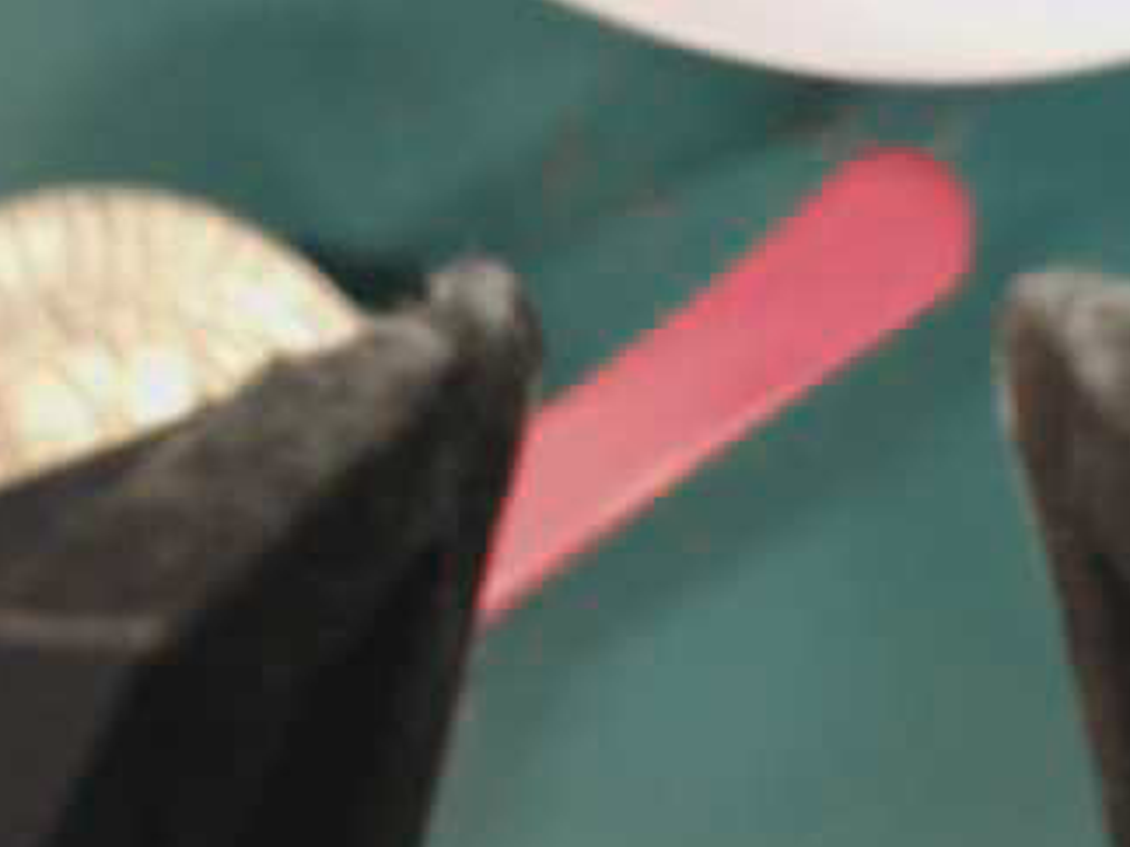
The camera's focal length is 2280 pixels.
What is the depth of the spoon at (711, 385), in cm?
23.3
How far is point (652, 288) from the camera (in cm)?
26.2
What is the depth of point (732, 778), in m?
0.264
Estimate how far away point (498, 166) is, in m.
0.258
